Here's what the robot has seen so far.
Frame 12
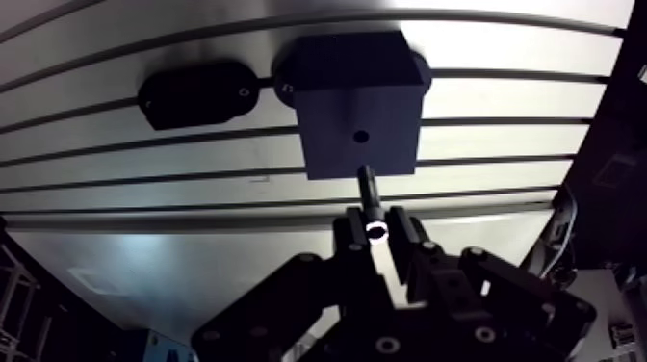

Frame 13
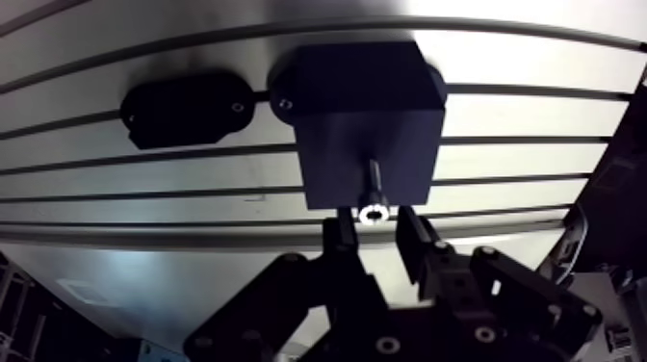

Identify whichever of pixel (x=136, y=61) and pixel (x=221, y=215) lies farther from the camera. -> pixel (x=221, y=215)
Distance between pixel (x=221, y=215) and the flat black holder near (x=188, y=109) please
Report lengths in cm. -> around 14.2 cm
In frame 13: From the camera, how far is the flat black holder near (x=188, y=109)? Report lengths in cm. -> around 23.7 cm
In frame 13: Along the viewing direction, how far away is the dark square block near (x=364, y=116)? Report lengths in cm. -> around 17.2 cm
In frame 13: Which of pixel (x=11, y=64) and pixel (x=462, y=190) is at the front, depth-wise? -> pixel (x=11, y=64)
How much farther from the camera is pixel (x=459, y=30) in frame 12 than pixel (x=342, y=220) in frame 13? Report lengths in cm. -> 7.3 cm
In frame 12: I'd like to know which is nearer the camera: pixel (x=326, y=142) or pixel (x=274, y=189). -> pixel (x=326, y=142)
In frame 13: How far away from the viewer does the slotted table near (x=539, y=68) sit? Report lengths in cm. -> around 21.6 cm
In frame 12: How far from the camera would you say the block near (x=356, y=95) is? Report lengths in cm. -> around 20.3 cm
